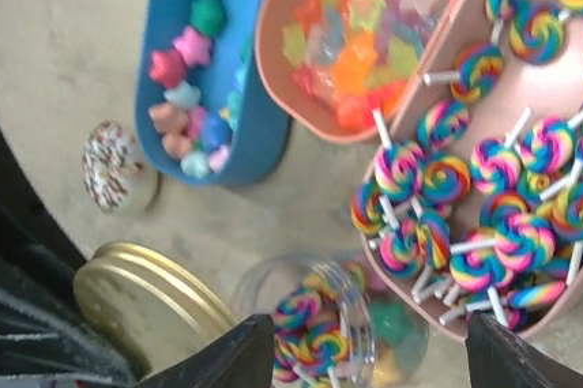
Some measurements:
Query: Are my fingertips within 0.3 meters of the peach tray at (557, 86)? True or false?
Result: true
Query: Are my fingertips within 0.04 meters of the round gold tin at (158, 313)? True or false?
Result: false
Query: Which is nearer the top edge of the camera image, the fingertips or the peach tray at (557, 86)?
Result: the peach tray at (557, 86)
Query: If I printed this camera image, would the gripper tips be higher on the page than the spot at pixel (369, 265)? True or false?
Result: false
